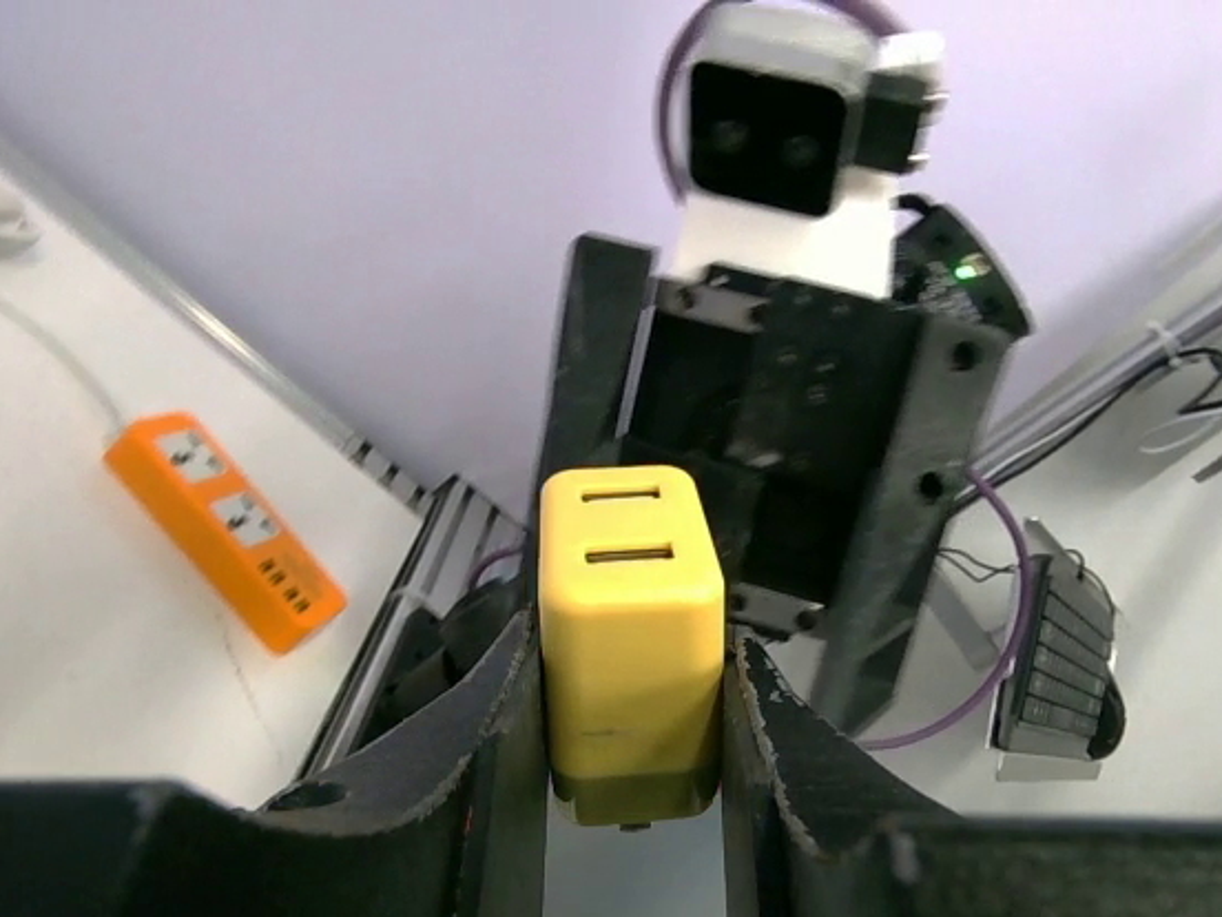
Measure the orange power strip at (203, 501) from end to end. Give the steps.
Actual span ≈ 15.9 cm
Opposite edges: (136, 423), (315, 631)
Span in pixels = √((315 - 136)² + (631 - 423)²) = 274 px
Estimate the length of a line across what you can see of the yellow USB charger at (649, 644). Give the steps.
Actual span ≈ 2.5 cm
Opposite edges: (542, 649), (721, 642)
Span in pixels = √((721 - 542)² + (649 - 642)²) = 179 px
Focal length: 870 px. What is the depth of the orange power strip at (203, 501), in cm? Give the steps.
Depth = focal length × actual span / span in pixels = 870 × 15.9 / 274 = 50.5 cm
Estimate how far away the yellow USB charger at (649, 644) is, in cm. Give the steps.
Depth = focal length × actual span / span in pixels = 870 × 2.5 / 179 = 12.2 cm
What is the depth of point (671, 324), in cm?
23.2
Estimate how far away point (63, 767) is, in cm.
38.9
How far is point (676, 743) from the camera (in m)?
0.092
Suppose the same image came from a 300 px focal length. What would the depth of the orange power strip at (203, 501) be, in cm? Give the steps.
Depth = focal length × actual span / span in pixels = 300 × 15.9 / 274 = 17.4 cm
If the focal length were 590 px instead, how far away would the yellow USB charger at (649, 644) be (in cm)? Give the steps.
Depth = focal length × actual span / span in pixels = 590 × 2.5 / 179 = 8.2 cm
